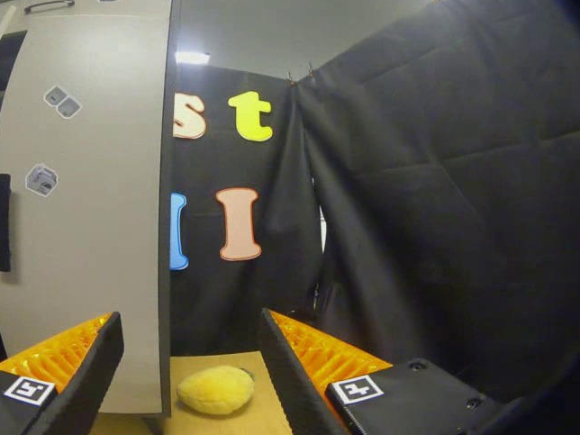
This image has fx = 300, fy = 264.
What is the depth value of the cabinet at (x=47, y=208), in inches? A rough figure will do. 11 inches
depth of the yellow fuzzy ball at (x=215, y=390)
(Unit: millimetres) 596 millimetres
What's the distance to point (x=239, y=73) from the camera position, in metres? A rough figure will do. 1.19 metres
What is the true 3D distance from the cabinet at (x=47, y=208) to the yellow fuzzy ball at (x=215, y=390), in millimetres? 623 millimetres
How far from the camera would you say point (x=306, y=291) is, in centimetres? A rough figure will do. 117 centimetres
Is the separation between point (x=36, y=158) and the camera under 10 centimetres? no
